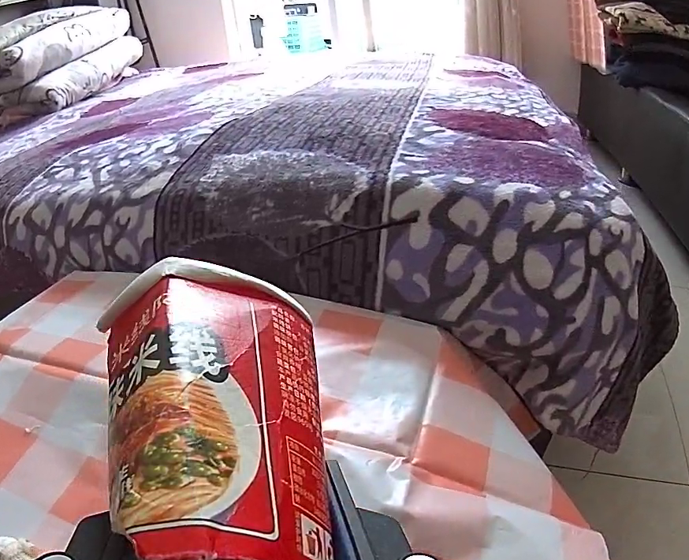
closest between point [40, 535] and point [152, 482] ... Point [152, 482]
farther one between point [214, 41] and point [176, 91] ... Point [214, 41]
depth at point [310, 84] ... 42.1 in
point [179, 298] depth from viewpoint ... 4.2 in
